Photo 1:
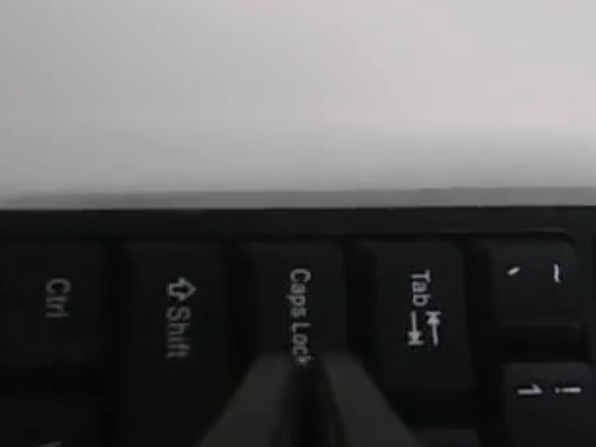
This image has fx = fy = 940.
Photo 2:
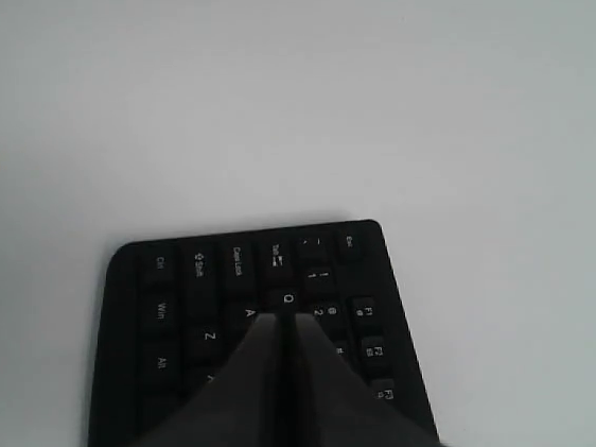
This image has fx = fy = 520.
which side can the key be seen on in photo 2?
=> left
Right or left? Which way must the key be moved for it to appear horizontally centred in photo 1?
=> left
